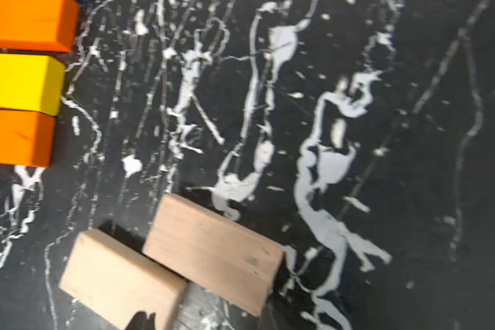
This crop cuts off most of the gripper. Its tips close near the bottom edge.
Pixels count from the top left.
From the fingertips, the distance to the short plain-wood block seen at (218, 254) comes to 0.04 m.
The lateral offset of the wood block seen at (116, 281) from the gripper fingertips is 0.04 m to the left.
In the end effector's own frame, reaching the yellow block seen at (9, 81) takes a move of 0.12 m to the left, 0.05 m up and 0.11 m forward.
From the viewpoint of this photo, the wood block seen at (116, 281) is 0.14 m away.
